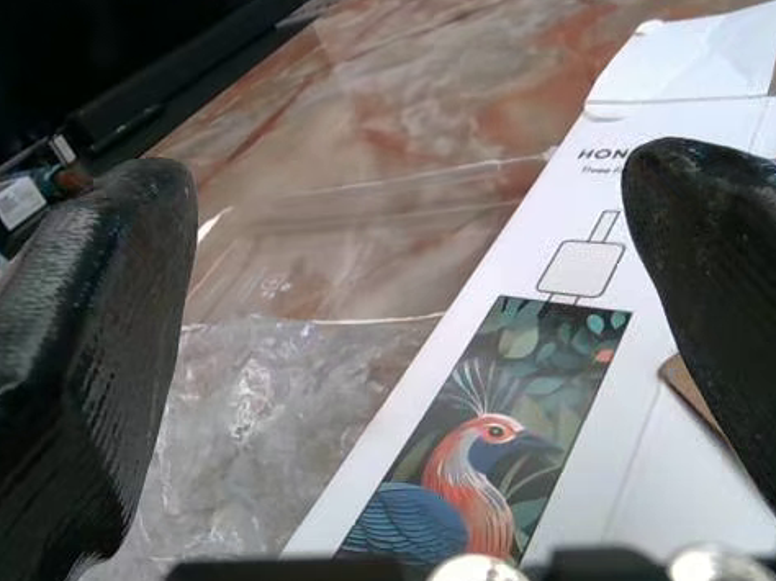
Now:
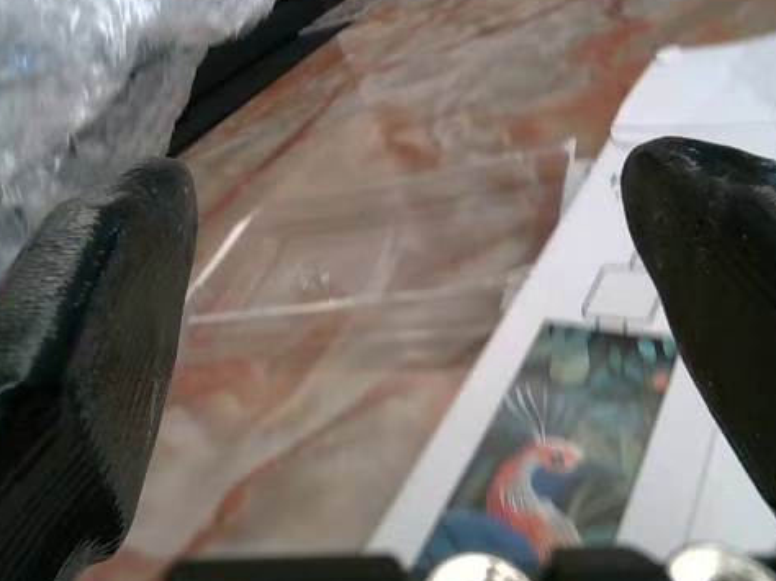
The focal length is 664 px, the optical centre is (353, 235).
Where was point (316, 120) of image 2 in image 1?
[287, 109]
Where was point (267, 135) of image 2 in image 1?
[238, 125]
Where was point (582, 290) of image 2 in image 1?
[539, 266]
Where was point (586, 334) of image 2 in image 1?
[539, 309]
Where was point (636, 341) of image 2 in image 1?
[585, 315]
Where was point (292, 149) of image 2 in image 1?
[261, 139]
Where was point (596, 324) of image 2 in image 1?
[549, 299]
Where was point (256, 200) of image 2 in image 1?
[227, 194]
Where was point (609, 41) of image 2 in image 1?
[578, 24]
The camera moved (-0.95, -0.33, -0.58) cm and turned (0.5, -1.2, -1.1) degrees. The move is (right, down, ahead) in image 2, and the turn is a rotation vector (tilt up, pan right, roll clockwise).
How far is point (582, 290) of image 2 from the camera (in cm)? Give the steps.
Match in image 1: (539, 266)
Lens distortion: small
With the camera's turn undone = (539, 266) rotated by (-0.5, 1.2, 1.1) degrees = (553, 276)
Shift in x = 553 - 582 = -29 px
Pixels from centre = 553 - 353 = 200 px
Depth = (focal length * move right - pixels from centre * move ahead) / shift = (664 * (-0.95) - 200 * (-0.58)) / (-29) = (-630.8 - (-116)) / (-29) = -514.8 / (-29) = 17.8 cm
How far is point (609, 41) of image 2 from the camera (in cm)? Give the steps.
Match in image 1: (578, 24)
Lens distortion: small
With the camera's turn undone = (578, 24) rotated by (-0.5, 1.2, 1.1) degrees = (597, 33)
Shift in x = 597 - 609 = -12 px
Pixels from centre = 597 - 353 = 244 px
Depth = (focal length * move right - pixels from centre * move ahead) / shift = (664 * (-0.95) - 244 * (-0.58)) / (-12) = (-630.8 - (-141.52)) / (-12) = -489.28 / (-12) = 40.8 cm
